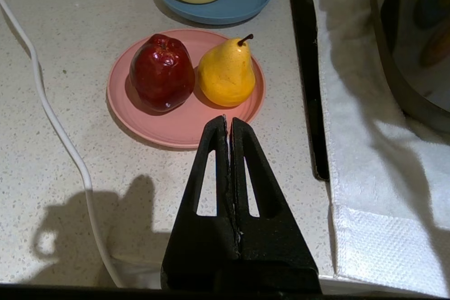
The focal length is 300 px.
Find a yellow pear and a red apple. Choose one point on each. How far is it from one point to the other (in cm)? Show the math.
Yellow pear: at (224, 69), depth ≈ 33.2 cm
Red apple: at (162, 74), depth ≈ 31.3 cm
Difference in the image plane ≈ 6.9 cm
Depth difference = 33.2 − 31.3 = 1.9 cm
Distance = √(difference in the image plane² + depth difference²) = √(6.9² + 1.9²) = 7.2 cm
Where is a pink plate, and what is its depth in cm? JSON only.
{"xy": [172, 128], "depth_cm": 36.1}
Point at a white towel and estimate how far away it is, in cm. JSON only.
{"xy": [407, 171], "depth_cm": 33.7}
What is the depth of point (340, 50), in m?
0.440
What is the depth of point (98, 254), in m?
0.286
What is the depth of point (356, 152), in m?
0.351
